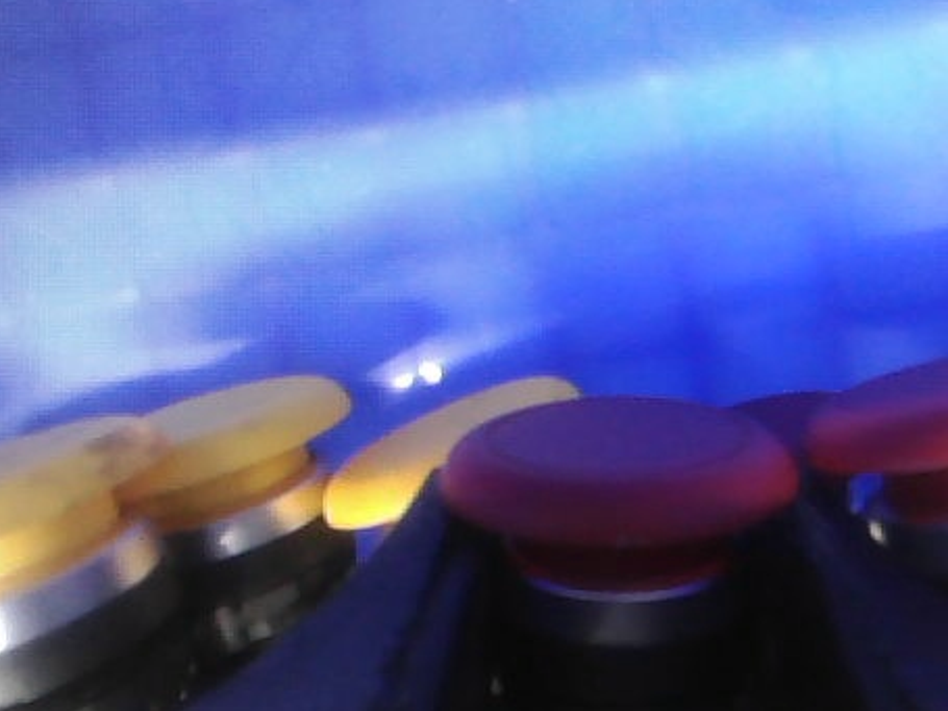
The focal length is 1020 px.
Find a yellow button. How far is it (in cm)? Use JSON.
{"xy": [373, 491], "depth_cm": 13.2}
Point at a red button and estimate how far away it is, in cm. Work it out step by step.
Location: (613, 493)
Endpoints: (442, 492), (794, 492)
Size in pixels = 794 − 442 = 352 px
Actual size ≈ 3.7 cm
Depth = focal length × actual size / size in pixels = 1020 × 3.7 / 352 = 10.7 cm
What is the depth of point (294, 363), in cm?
16.4
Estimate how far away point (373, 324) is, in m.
0.162
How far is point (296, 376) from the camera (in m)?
0.164
